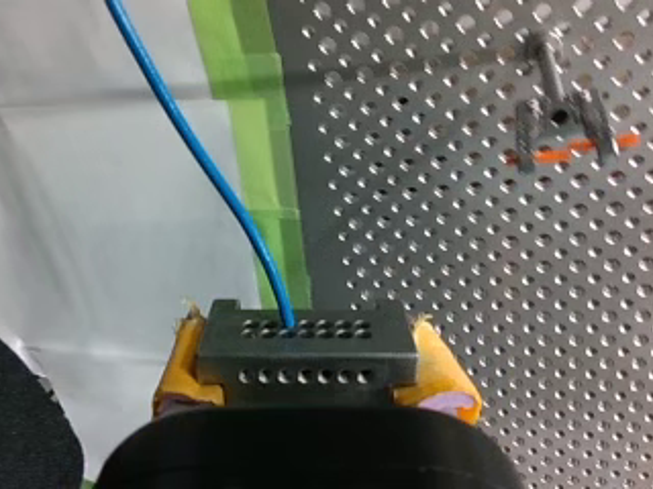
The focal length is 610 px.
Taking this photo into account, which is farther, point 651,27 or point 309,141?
point 309,141

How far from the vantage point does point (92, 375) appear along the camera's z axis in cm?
60.3

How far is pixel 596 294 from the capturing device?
0.412 m

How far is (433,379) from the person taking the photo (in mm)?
115

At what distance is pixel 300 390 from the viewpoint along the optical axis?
113 millimetres

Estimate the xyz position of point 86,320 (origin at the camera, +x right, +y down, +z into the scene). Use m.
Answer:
(-0.225, 0.072, 0.566)

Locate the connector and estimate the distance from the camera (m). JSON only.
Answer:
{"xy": [307, 347], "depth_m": 0.113}

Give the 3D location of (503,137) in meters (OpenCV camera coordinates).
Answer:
(0.105, -0.064, 0.376)

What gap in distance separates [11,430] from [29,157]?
0.968 feet

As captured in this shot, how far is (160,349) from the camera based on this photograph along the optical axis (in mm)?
545

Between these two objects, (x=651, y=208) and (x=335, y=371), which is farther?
(x=651, y=208)

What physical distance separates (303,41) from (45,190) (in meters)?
0.256

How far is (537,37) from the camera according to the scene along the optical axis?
34.7 centimetres

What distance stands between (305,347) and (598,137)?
155mm

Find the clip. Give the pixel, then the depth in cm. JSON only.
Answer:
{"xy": [564, 115], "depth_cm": 25.2}

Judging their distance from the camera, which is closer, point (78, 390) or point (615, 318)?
point (615, 318)

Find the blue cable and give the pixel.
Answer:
(211,172)

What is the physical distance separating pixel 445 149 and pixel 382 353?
0.294 m

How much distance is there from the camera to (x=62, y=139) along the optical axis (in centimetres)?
45.9

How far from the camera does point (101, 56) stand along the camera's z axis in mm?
414
